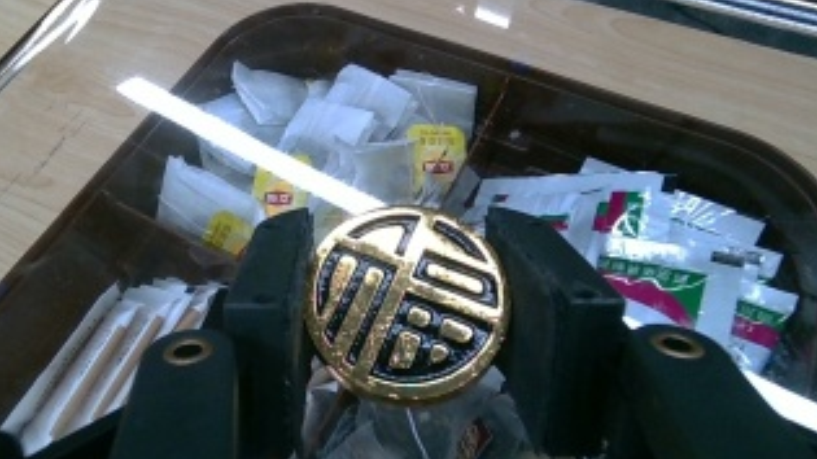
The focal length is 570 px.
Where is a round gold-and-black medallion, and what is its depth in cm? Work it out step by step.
Location: (408, 302)
Endpoints: (392, 401), (424, 212)
Size in pixels = √((424 - 392)² + (401 - 212)²) = 192 px
Real size ≈ 3.1 cm
Depth = focal length × real size / size in pixels = 570 × 3.1 / 192 = 9.2 cm
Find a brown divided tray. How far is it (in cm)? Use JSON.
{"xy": [553, 123], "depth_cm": 24.5}
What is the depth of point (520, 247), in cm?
8.7
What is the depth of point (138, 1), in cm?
37.8
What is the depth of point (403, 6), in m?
0.352
